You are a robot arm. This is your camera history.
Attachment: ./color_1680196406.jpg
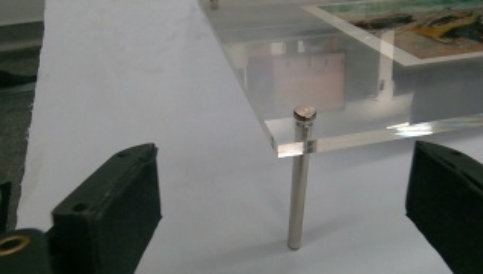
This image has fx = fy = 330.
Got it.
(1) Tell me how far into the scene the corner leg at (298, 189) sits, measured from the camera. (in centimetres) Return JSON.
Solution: {"estimate_cm": 13.7}
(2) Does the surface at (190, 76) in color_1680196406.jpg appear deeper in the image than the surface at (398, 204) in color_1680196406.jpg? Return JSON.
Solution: {"estimate": true}
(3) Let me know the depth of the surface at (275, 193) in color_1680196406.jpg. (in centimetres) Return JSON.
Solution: {"estimate_cm": 17.3}
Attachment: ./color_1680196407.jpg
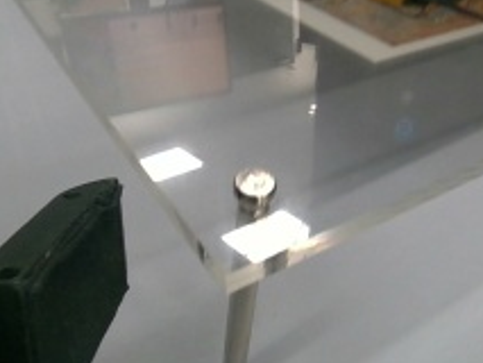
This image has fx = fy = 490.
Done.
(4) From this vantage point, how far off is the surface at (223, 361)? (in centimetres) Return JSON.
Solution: {"estimate_cm": 12.4}
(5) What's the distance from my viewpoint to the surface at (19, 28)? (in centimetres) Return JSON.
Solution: {"estimate_cm": 20.6}
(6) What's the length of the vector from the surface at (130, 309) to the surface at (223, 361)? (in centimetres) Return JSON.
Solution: {"estimate_cm": 3.2}
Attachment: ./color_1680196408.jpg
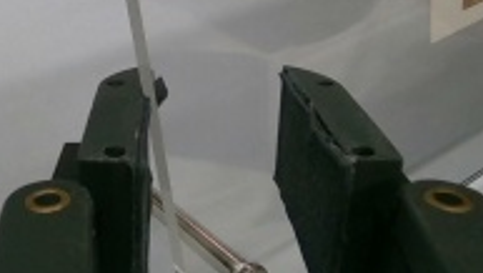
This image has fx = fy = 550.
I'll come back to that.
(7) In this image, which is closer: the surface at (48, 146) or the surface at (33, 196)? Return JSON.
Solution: {"estimate": "surface at (33, 196)"}
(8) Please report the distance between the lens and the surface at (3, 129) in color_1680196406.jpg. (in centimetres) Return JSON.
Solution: {"estimate_cm": 105.8}
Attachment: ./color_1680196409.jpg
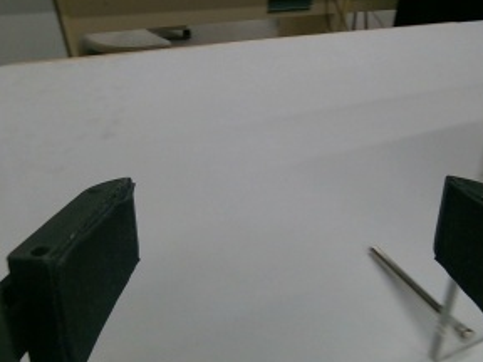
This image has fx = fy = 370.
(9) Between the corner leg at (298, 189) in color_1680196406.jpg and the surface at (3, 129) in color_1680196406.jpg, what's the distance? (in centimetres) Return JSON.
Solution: {"estimate_cm": 120.4}
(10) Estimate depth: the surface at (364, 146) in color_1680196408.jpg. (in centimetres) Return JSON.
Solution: {"estimate_cm": 8.3}
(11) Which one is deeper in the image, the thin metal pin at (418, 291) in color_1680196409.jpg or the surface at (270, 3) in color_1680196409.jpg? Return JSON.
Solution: {"estimate": "surface at (270, 3) in color_1680196409.jpg"}
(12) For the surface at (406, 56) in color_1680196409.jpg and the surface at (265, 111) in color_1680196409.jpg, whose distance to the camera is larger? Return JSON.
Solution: {"estimate": "surface at (406, 56) in color_1680196409.jpg"}
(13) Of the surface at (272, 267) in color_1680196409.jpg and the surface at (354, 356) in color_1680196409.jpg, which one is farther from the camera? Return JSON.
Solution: {"estimate": "surface at (272, 267) in color_1680196409.jpg"}
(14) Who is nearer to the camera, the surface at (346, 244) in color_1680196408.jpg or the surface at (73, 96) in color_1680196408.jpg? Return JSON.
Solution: {"estimate": "surface at (346, 244) in color_1680196408.jpg"}
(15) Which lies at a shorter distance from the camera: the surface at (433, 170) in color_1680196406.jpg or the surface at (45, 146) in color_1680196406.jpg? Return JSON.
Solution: {"estimate": "surface at (433, 170) in color_1680196406.jpg"}
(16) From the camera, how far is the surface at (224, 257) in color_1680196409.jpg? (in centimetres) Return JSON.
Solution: {"estimate_cm": 22.3}
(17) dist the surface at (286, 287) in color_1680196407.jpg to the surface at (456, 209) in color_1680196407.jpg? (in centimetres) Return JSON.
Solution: {"estimate_cm": 7.9}
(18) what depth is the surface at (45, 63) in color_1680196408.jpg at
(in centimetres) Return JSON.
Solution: {"estimate_cm": 18.0}
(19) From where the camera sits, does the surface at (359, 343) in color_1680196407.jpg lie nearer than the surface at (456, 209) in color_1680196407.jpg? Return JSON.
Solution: {"estimate": true}
